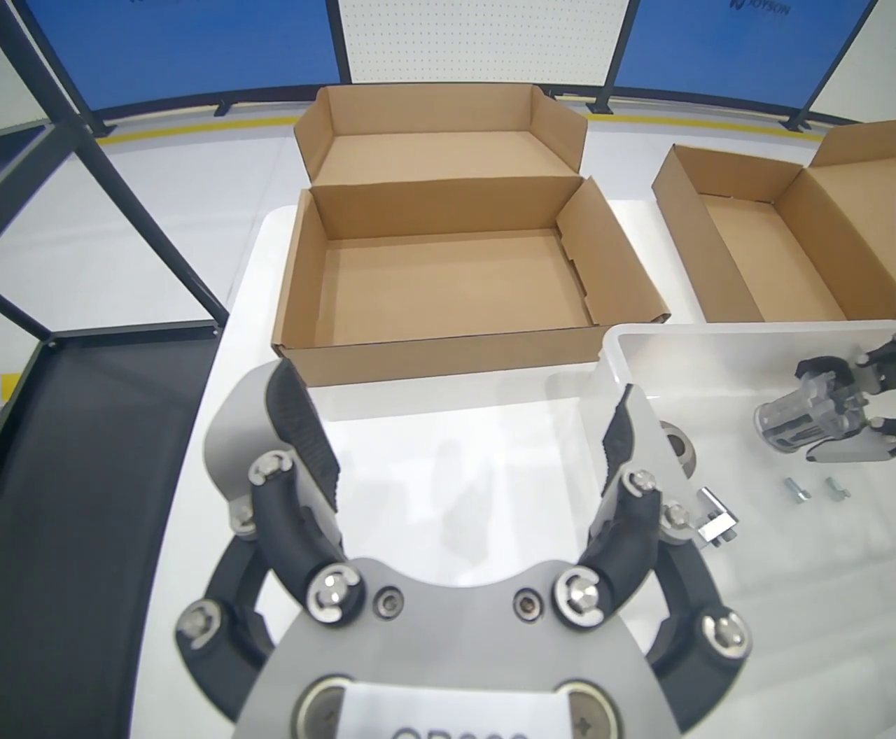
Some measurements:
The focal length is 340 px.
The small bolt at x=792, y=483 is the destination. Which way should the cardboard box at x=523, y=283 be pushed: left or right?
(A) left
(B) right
B
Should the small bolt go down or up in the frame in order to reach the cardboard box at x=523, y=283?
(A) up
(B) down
A
